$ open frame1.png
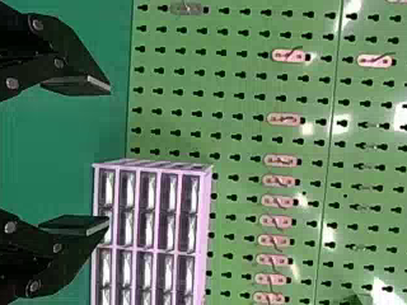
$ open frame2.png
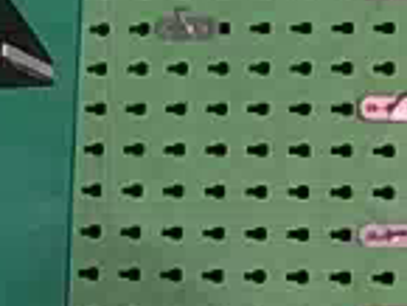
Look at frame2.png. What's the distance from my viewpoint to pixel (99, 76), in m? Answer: 0.780 m
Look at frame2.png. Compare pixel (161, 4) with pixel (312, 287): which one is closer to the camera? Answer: pixel (312, 287)
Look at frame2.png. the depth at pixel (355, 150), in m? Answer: 0.697 m
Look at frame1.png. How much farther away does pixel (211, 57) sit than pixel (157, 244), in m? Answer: 0.115 m
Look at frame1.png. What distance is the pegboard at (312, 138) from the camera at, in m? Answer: 0.636 m
